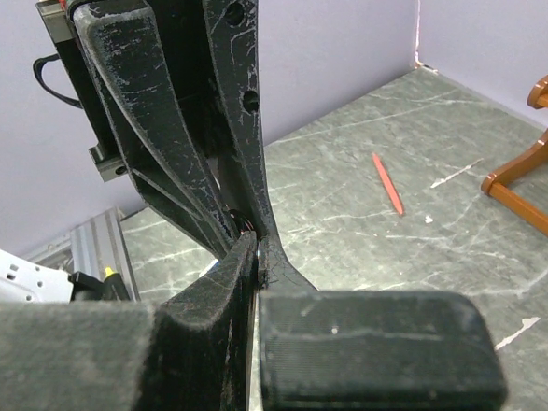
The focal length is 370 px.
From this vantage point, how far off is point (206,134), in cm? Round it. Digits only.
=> 16
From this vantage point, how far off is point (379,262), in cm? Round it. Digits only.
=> 52
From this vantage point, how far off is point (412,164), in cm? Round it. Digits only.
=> 62
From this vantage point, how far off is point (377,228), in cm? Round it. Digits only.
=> 56
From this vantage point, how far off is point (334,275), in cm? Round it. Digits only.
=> 52
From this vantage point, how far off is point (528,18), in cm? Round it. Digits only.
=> 56
